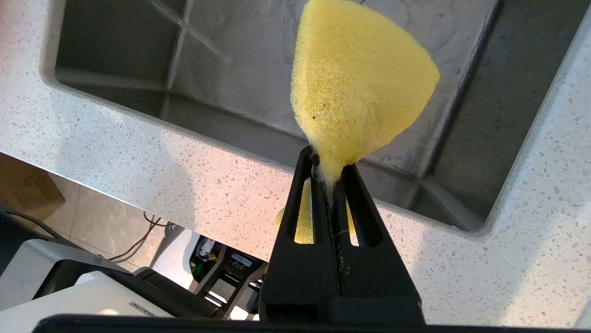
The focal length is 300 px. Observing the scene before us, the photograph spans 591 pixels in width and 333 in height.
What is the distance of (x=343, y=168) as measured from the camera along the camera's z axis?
0.124 metres

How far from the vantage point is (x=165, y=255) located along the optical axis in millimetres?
1149

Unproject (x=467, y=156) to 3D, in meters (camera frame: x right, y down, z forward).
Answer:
(0.217, -0.015, 0.377)

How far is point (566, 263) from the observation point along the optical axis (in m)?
0.274

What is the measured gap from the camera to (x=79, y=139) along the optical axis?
1.092 feet

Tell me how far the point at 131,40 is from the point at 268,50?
20.6 centimetres

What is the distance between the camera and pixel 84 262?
1.218 feet

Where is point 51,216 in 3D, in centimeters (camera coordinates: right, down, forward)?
(-118.8, 23.1, 141.0)

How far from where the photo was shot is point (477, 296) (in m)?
0.292

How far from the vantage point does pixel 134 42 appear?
43.4 cm

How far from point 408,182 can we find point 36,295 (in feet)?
1.703

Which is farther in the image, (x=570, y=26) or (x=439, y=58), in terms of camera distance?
(x=439, y=58)

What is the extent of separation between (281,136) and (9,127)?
0.340m

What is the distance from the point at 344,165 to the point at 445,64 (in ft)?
1.382

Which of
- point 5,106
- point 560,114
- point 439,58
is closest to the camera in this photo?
point 560,114

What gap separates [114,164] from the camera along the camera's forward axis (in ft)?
1.081

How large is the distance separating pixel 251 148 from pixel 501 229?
26.5 cm

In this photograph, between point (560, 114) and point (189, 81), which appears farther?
point (189, 81)

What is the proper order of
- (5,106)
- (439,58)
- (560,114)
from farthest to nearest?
(439,58) → (5,106) → (560,114)

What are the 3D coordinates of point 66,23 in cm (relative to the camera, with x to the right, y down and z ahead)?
(-27.0, -16.9, 34.0)

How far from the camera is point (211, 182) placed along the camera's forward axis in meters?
0.319

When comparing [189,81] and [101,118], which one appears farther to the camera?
[189,81]

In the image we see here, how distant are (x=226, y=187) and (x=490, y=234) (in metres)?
0.269
